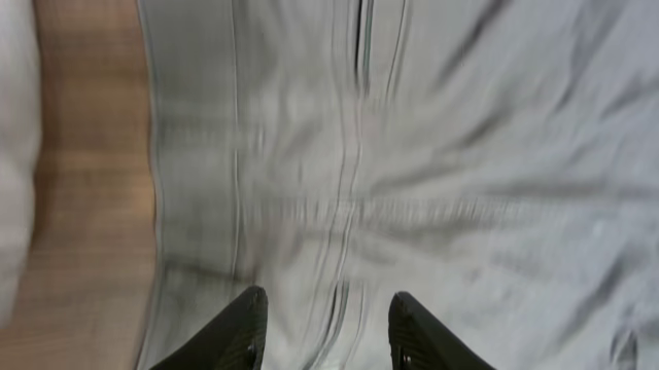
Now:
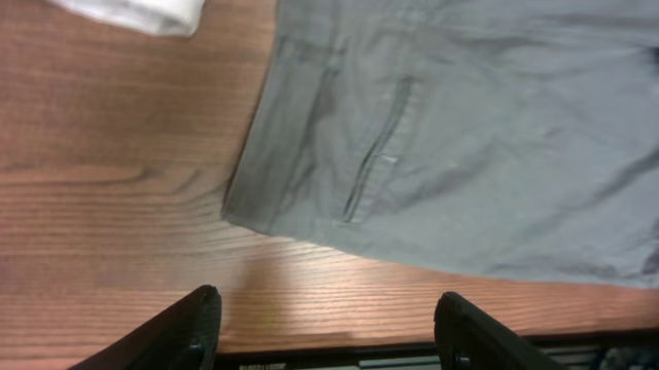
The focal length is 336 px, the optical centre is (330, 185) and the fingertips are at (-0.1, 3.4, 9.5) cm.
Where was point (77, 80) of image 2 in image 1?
out of view
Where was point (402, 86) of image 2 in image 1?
[336, 294]
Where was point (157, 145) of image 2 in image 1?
out of view
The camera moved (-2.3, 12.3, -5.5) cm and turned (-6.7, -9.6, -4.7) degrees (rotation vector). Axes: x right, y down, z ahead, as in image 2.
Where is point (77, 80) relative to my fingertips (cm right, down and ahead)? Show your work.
Match in image 1: out of view, so can't triangulate
Depth ≈ 23.2 cm
Right of the camera ≈ -17.7 cm
Down from the camera ≈ -7.4 cm
Offset = (right, down, depth) - fingertips = (-17.7, -7.4, 23.2) - (-0.1, 3.4, 9.5) = (-17.6, -10.8, 13.7) cm
Between the fingers? no
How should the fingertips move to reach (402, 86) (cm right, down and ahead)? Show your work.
Match in image 1: (336, 294)
Lens distortion: small
Corrected for the turn = (336, 294) rotated by (6.7, 9.6, 4.7) degrees = (385, 256)
Parallax in y = 256 - 86 = 170 px
Pixels from centre = 256 - 185 = 71 px
Depth = (focal length × move down - pixels from centre × move ahead) / parallax = (336 × 12.3 - 71 × (-5.5)) / 170 = (4132.8 - (-390.5)) / 170 = 4523.3 / 170 = 26.6 cm
Right of the camera = (x - centre x) × depth / focal length = (402 - 330) × 26.6 / 336 = 5.7 cm
Down from the camera = (y - centre y) × depth / focal length = (86 - 185) × 26.6 / 336 = -7.8 cm
Offset = (right, down, depth) - fingertips = (5.7, -7.8, 26.6) - (-0.1, 3.4, 9.5) = (5.8, -11.2, 17.1) cm
Between the fingers? no
